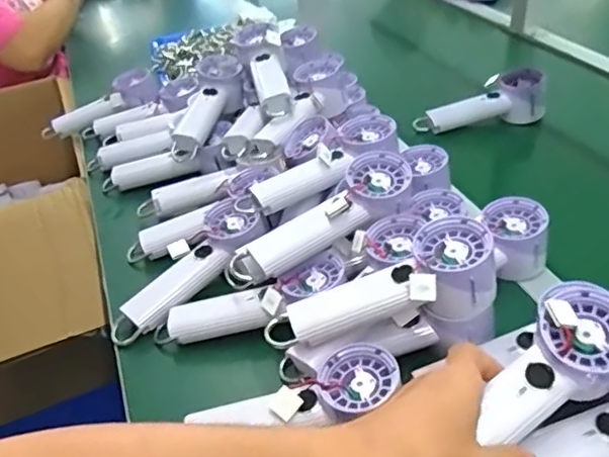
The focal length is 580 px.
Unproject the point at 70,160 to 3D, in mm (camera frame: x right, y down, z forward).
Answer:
(-539, -157, 1335)

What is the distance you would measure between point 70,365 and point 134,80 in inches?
18.68

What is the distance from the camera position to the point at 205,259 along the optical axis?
0.614m

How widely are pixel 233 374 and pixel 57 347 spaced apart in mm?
330

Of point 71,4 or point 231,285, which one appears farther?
point 71,4

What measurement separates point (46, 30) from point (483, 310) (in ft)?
3.642

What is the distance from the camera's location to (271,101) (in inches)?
29.07

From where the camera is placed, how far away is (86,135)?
0.936 meters

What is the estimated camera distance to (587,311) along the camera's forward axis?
1.375 ft

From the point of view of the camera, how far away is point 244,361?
0.566 meters

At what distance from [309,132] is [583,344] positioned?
1.346 ft

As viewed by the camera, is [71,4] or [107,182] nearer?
[107,182]

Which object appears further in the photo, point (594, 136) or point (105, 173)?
point (594, 136)

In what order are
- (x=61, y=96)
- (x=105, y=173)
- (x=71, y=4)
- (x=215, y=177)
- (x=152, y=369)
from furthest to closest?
(x=71, y=4), (x=61, y=96), (x=105, y=173), (x=215, y=177), (x=152, y=369)

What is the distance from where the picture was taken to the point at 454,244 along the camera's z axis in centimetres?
48.2

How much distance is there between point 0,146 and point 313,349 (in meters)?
1.061

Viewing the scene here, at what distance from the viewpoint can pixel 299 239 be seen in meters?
0.561

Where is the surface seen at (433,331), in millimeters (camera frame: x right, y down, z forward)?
(113, 90, 507)

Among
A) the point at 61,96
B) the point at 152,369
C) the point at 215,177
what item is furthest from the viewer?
the point at 61,96

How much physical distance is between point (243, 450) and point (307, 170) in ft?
1.196

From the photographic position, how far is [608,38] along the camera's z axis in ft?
4.825

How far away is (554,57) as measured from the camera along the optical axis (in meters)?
1.148

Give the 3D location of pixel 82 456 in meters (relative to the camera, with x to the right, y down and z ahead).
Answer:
(-0.129, 0.133, 0.338)
